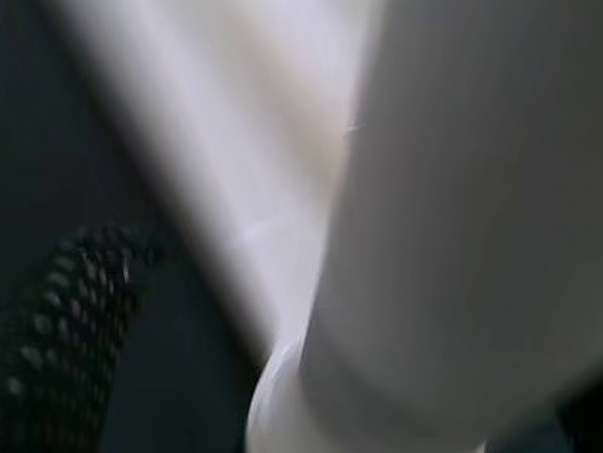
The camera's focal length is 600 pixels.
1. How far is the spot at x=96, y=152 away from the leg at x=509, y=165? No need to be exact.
My estimate is 18 cm.
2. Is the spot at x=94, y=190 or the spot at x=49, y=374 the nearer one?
The spot at x=49, y=374 is nearer.
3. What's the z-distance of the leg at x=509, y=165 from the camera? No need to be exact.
Estimated at 5 cm.
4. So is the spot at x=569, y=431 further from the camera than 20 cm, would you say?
no
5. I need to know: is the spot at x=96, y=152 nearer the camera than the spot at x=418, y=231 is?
no
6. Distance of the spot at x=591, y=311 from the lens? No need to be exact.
The camera is 6 cm from the spot at x=591, y=311.
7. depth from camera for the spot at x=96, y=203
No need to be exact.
Close to 20 cm.
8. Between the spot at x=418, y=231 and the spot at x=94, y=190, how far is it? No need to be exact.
I'd say 16 cm.
